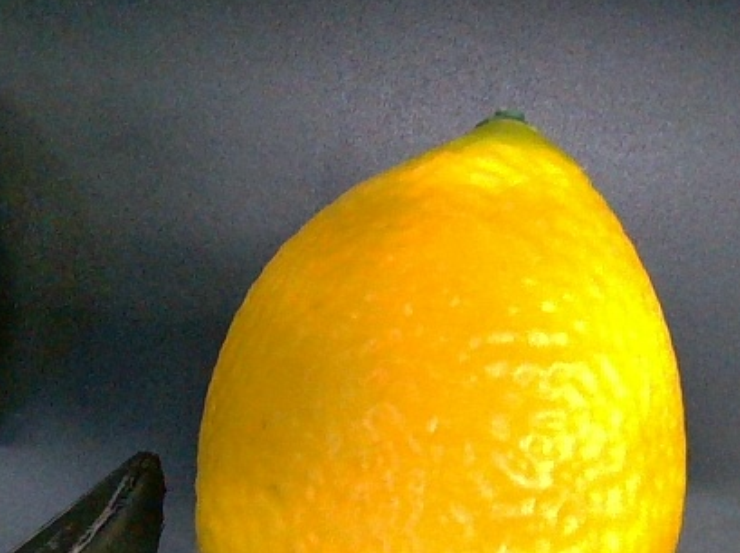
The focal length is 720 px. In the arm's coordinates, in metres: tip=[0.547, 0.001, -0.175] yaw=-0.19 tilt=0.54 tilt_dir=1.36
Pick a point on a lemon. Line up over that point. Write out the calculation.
Lemon: pixel (447, 440)
Going straight down, the gripper lands at: (447, 481)
Offset right in the image ≈ -0.003 m
Offset up in the image ≈ 0.011 m
Image right, in the arm's axes = (cos(yaw), sin(yaw)) = (cos(-0.19), sin(-0.19)) = (0.982, -0.189)
Image up, in the arm's axes = (-sin(yaw), cos(yaw)) = (0.189, 0.982)
Move = offset right × image right + offset up × image up = -0.003 × (0.982, -0.189) + 0.011 × (0.189, 0.982) = (-0.001, 0.011) m
Target = tip + move = (0.547, 0.001) + (-0.001, 0.011) = (0.546, 0.012) m
Length of the move = √((-0.001)² + 0.011²) = 0.011 m
Lined up before moving (within 0.02 m)? 0.011 < 0.02, so yes
